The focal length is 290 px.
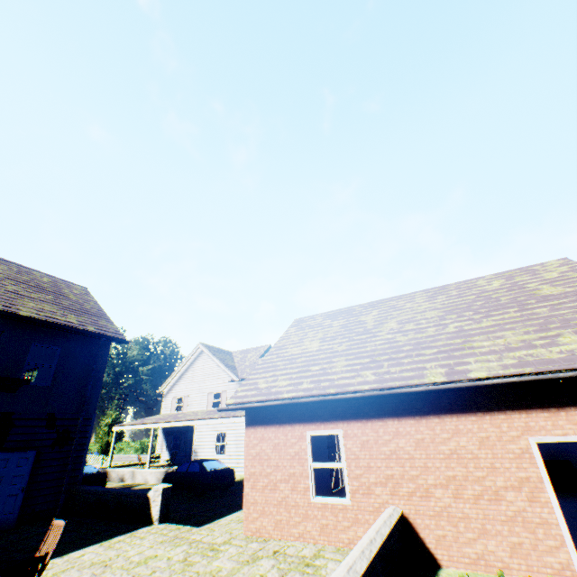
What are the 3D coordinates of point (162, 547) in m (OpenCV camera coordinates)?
(-3.11, 6.42, 7.14)

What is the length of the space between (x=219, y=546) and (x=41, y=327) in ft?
35.6

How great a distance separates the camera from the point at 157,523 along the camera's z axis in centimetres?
903

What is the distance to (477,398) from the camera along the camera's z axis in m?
6.41

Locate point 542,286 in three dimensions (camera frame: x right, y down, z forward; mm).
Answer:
(8178, -73, 9297)

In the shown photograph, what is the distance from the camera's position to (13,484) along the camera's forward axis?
975 centimetres

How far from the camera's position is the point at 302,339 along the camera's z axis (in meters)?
12.3

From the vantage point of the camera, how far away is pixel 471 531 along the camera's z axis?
570 cm

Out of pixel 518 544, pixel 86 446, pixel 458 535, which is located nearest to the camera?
pixel 518 544

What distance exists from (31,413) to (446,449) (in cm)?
1404

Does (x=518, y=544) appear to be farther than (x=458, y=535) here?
No

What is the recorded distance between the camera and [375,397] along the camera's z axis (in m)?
7.08

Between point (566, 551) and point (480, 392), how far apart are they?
8.94 feet

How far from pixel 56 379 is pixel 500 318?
1633 cm

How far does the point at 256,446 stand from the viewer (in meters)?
8.48

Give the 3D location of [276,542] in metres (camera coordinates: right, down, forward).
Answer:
(-0.30, 6.24, 7.10)

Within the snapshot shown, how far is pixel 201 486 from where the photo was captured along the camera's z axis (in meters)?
15.0

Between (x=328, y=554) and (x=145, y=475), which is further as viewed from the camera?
(x=145, y=475)

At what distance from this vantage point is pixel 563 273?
31.5ft

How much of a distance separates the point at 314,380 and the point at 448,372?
3604 millimetres

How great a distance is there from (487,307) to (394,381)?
4.52m

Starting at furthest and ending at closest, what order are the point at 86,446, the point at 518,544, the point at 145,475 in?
the point at 145,475 > the point at 86,446 > the point at 518,544

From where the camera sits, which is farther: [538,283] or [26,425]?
[26,425]
